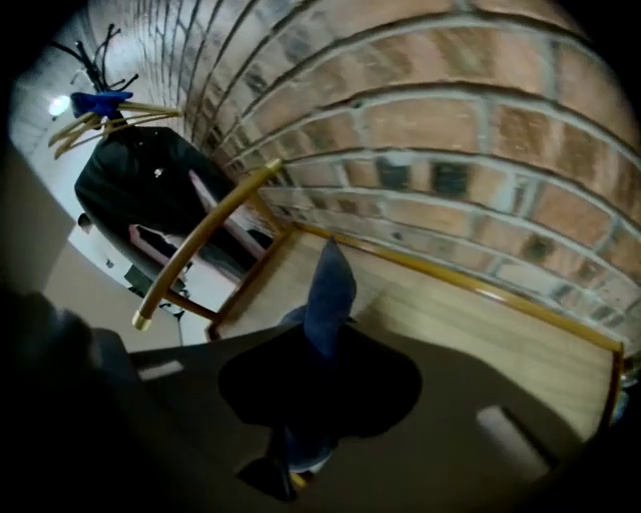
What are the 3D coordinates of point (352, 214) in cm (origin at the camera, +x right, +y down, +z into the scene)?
(6.3, -7.9, 30.4)

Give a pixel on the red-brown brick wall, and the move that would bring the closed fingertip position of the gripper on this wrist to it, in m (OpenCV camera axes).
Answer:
(431, 131), offset (0.116, -0.174, 0.000)

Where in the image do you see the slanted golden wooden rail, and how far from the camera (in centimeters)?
(204, 236), 20.9 centimeters

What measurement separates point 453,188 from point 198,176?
0.822 metres

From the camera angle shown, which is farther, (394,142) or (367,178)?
(367,178)

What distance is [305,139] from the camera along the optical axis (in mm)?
204

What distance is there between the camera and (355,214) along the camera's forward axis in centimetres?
29.8

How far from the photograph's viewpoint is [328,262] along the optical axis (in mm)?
105

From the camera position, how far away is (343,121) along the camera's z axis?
0.151m

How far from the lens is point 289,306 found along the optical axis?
0.757ft

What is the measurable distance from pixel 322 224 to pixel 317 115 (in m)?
0.281

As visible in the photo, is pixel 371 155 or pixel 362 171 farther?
pixel 362 171

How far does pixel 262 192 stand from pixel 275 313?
0.403 metres

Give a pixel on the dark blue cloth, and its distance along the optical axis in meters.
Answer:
(331, 285), 0.097 meters

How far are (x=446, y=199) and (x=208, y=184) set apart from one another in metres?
0.811

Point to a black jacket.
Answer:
(149, 190)

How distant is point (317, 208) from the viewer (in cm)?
36.2

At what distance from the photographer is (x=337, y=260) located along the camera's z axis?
0.105 m

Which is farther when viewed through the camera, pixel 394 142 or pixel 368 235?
pixel 368 235

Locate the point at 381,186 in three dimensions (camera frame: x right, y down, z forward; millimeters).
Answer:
(88, -98, 206)

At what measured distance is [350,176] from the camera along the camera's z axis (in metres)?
0.224
